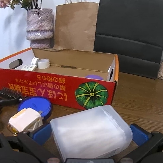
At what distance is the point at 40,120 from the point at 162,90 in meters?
0.361

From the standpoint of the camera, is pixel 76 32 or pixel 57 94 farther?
pixel 76 32

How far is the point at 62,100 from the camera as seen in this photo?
0.789 ft

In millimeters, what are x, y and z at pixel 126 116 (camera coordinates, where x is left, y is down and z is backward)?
(-88, 67, -228)

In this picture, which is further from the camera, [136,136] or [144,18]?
[144,18]

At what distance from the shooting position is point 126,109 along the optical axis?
0.247 meters

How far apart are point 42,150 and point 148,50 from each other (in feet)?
1.461

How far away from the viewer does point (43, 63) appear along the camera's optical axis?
1.397 ft

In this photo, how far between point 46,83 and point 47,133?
130mm

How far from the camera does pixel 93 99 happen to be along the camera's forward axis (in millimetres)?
220

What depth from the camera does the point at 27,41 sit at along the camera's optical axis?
26.60 inches

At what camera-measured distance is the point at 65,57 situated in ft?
1.455

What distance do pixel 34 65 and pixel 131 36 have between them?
347 millimetres

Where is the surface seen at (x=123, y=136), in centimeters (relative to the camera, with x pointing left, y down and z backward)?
(-4.2, 5.5, -11.1)

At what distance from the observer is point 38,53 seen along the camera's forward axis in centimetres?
46.2

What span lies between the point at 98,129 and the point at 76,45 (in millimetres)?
440

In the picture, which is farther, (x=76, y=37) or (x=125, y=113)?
(x=76, y=37)

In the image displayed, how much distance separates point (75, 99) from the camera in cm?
23.0

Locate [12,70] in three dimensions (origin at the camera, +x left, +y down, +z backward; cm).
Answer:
(15.0, -2.7, -23.8)

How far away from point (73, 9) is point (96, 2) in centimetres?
11.3

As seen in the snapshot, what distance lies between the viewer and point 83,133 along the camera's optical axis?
115 mm

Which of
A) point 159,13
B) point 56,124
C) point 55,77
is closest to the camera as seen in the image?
point 56,124

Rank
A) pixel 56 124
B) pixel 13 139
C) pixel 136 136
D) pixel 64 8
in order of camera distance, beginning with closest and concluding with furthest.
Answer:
pixel 13 139, pixel 136 136, pixel 56 124, pixel 64 8
